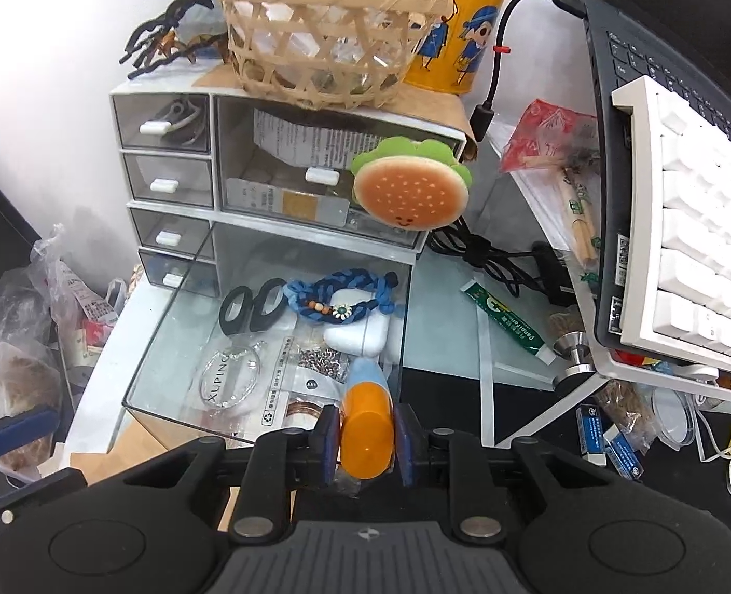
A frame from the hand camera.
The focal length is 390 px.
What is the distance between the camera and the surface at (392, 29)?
13.8 centimeters

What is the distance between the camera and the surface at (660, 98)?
12.5 centimeters

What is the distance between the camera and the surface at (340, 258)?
27.0 centimeters

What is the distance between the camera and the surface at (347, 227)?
25.2 centimeters

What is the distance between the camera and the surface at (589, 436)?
28.0 centimeters

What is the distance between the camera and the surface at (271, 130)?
20.7 centimeters

